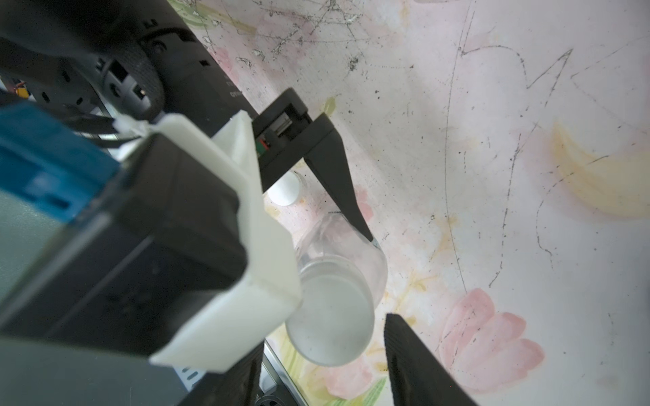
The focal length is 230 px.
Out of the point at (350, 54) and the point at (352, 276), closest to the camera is the point at (352, 276).
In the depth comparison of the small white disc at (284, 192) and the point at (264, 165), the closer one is the point at (264, 165).
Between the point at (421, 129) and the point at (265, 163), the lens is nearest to the point at (265, 163).
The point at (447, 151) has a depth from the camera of 245 mm.
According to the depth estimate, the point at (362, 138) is 257 mm from the camera.
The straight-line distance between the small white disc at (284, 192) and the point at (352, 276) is 176 mm.
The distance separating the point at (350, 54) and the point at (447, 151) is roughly 145 mm.
